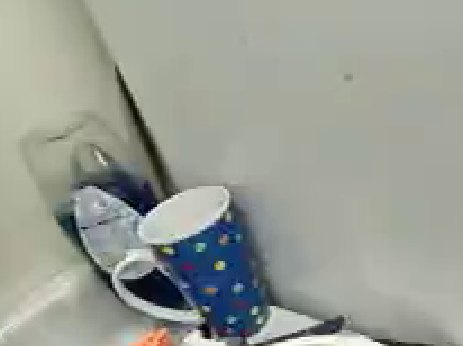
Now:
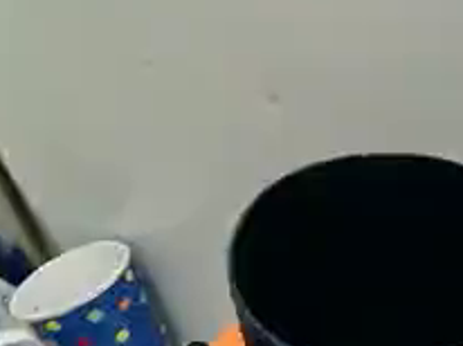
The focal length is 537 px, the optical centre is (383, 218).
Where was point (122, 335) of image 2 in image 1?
[220, 265]
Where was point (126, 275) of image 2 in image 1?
[227, 215]
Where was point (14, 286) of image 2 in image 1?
[142, 215]
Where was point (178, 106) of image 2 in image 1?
[274, 79]
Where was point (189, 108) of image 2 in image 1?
[283, 81]
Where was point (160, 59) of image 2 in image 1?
[262, 39]
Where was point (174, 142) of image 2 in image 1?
[269, 108]
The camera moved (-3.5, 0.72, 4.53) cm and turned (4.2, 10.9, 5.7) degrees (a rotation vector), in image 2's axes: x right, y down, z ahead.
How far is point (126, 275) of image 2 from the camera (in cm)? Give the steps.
In image 1: (227, 215)
Lens distortion: small
With the camera's turn undone = (227, 215) rotated by (-4.2, -10.9, -5.7) degrees = (110, 278)
Shift in x = 110 - 126 = -16 px
Pixels from centre = 110 - 383 = -273 px
Depth = (focal length · move right - pixels from centre · move ahead) / shift = (537 · (-3.5) - (-273) · 4.53) / (-16) = (-1879.5 - (-1236.69)) / (-16) = -642.81 / (-16) = 40.2 cm
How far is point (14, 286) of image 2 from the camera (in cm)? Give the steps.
In image 1: (142, 215)
Lens distortion: small
With the camera's turn undone = (142, 215) rotated by (-4.2, -10.9, -5.7) degrees = (8, 289)
Shift in x = 8 - 14 = -6 px, too small to triangulate
Depth by eye ≈ 42.3 cm
